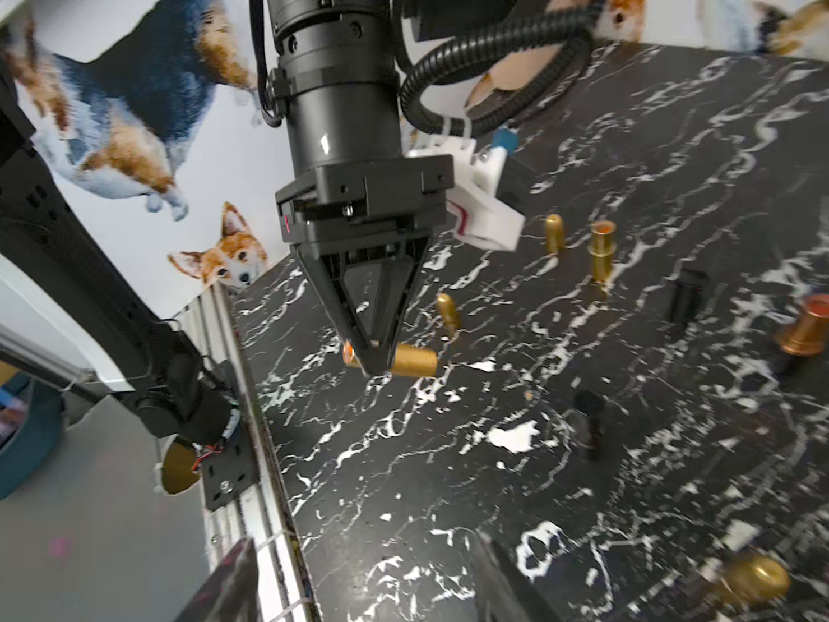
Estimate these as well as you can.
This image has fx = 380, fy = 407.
Fingertips to the glittery gold cylindrical cap at (x=802, y=340): how far (cm)? Round it. Write numbers in words.
Thirty-two centimetres
